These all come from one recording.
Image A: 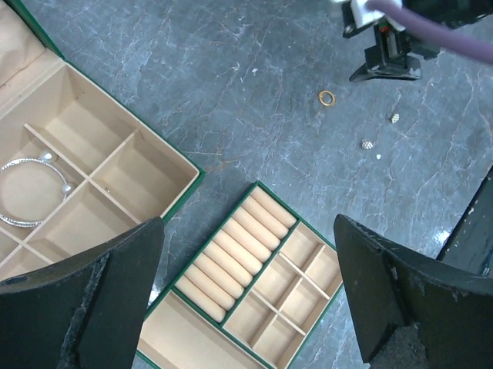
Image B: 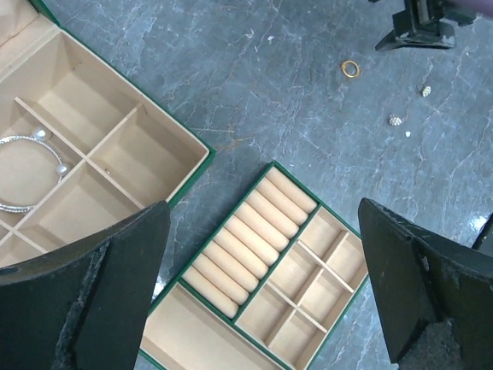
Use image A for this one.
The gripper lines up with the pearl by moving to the left.
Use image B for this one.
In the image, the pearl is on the left.
